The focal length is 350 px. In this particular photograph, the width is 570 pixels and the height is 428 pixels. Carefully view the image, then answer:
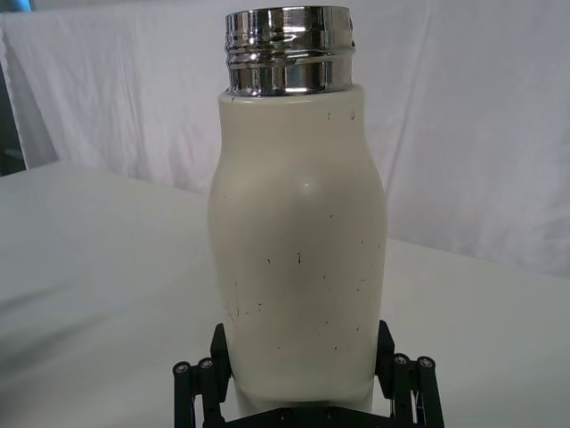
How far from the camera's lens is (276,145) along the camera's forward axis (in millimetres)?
108

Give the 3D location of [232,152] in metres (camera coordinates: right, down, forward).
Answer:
(-0.018, -0.022, 0.117)

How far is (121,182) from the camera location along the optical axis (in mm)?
717

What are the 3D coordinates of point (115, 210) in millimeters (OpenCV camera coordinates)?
(-291, -15, 587)

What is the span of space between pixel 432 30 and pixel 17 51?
90.0 cm

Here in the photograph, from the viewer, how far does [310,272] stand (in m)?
0.120

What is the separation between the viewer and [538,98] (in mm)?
393

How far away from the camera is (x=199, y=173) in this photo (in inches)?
26.56

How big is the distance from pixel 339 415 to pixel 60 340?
0.302 meters

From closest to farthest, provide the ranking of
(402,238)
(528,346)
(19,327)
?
(528,346) → (19,327) → (402,238)

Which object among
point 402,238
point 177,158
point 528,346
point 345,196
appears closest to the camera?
point 345,196

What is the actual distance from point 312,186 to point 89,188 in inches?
27.65

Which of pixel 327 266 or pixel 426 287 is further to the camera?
pixel 426 287

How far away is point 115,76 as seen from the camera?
2.244 ft

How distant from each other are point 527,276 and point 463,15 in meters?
0.308

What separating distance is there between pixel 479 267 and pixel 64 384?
1.454 ft

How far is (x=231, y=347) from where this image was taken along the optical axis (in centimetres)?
14.8

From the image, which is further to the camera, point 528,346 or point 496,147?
point 496,147

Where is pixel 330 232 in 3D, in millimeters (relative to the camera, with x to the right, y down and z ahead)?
(14, 4, 115)

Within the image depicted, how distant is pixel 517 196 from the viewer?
1.449 feet

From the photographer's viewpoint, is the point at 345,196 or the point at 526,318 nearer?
the point at 345,196

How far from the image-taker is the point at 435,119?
0.447 metres

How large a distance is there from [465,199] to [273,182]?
0.436 metres
